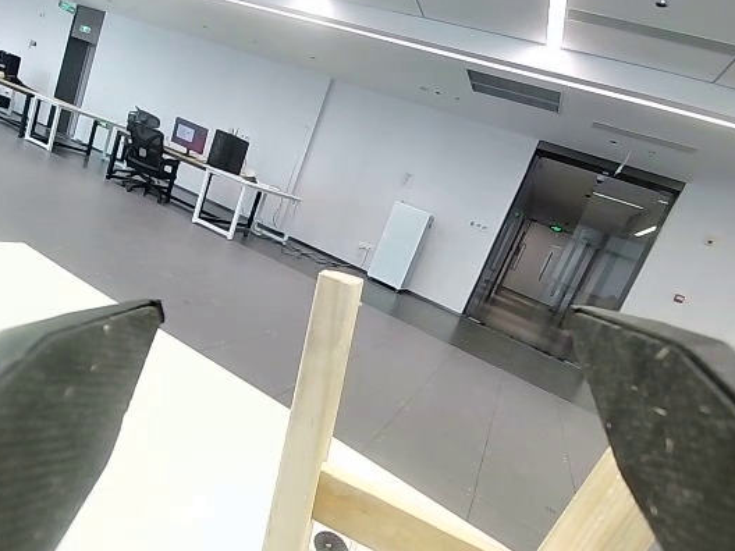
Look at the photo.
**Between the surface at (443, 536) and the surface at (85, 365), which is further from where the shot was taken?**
The surface at (443, 536), it's more distant.

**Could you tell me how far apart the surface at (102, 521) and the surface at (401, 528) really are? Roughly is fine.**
It comes to 221 millimeters.

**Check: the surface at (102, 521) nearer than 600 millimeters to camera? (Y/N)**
Y.

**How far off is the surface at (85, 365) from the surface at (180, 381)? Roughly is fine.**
Roughly 458 millimeters.

